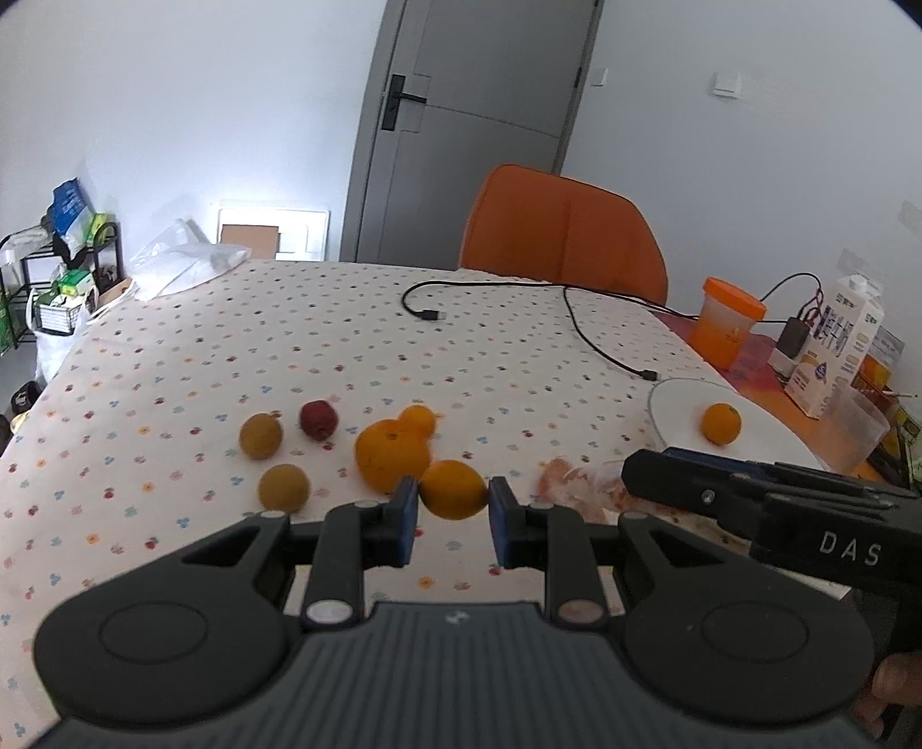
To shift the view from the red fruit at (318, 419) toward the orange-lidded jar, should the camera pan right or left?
right
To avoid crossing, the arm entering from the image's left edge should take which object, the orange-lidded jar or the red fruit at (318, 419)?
the red fruit
